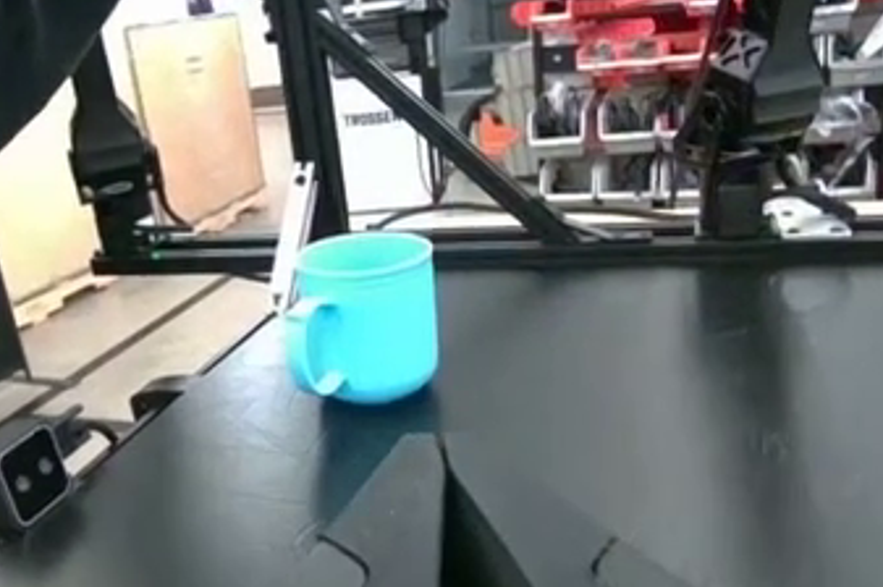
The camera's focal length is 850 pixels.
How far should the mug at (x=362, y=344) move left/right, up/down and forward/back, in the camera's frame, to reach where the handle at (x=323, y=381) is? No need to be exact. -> 24 millimeters to the left, 22 millimeters down and 7 millimeters forward.
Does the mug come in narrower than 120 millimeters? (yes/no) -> Yes.
